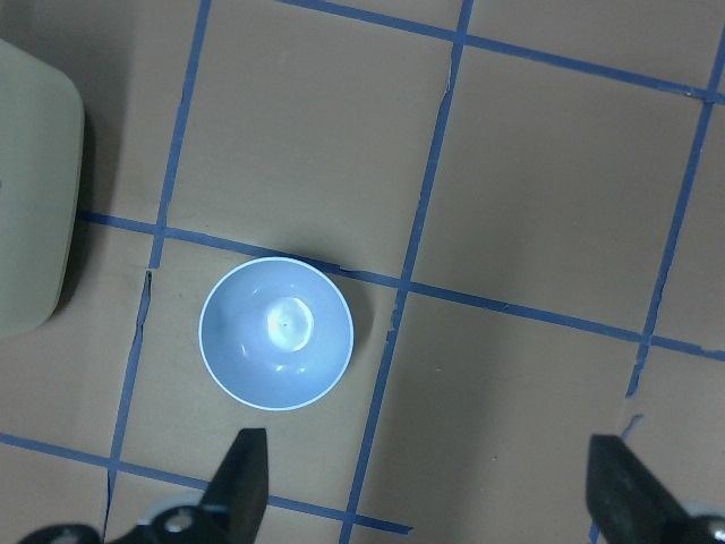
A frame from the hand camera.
Quick one: depth of the spot at (x=326, y=108)? In cm, please.
~49.6 cm
Has the spot at (x=531, y=373) got more than 79 cm of space between it and the camera?
nope
Find the distance between the spot at (x=537, y=413) and the camera. In cm, please.
~51.4 cm
Check whether the distance from the camera to the spot at (x=571, y=195) is below 20 cm.
nope
